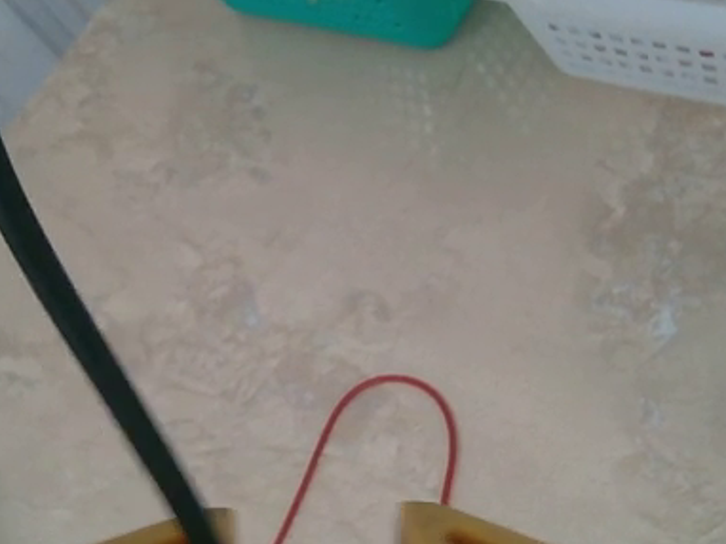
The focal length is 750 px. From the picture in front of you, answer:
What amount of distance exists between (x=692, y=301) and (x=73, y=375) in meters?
0.360

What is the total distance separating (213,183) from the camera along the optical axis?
0.502 m

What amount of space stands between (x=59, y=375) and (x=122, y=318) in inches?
2.16

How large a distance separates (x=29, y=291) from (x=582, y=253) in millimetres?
373

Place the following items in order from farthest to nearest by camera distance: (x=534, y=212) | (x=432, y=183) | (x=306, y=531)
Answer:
(x=432, y=183)
(x=534, y=212)
(x=306, y=531)

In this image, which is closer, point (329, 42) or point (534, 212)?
point (534, 212)

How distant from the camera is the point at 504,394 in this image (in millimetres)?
368

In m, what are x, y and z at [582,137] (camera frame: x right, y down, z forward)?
(0.120, -0.074, 0.419)

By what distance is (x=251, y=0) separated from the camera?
0.531 meters

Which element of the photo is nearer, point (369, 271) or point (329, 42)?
point (369, 271)

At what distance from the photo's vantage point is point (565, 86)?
440 millimetres

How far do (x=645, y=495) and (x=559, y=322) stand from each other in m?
0.089

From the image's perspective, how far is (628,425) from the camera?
34.3 centimetres

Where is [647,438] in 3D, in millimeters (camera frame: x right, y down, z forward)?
(125, 73, 338)

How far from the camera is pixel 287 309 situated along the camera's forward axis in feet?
1.429

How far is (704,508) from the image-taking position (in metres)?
0.318

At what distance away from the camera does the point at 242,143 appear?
1.673ft
